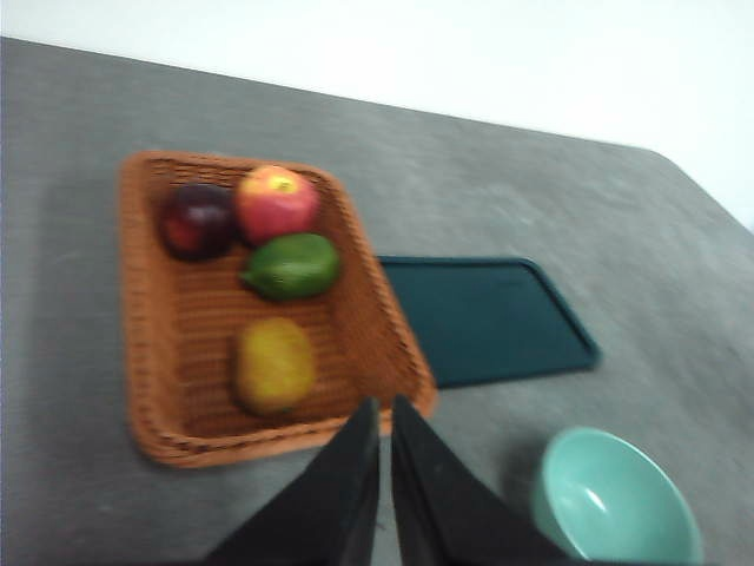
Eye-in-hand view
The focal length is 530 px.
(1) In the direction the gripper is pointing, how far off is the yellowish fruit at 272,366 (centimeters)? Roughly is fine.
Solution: 21 cm
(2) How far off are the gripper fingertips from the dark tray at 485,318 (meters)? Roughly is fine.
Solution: 0.44 m
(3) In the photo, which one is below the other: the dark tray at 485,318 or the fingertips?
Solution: the fingertips
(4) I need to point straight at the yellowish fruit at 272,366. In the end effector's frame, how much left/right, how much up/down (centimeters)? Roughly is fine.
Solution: 8 cm left, 11 cm down
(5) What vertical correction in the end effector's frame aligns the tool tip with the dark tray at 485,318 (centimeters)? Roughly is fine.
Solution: 16 cm down
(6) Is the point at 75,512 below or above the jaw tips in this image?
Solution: below
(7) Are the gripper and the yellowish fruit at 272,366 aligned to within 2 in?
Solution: no
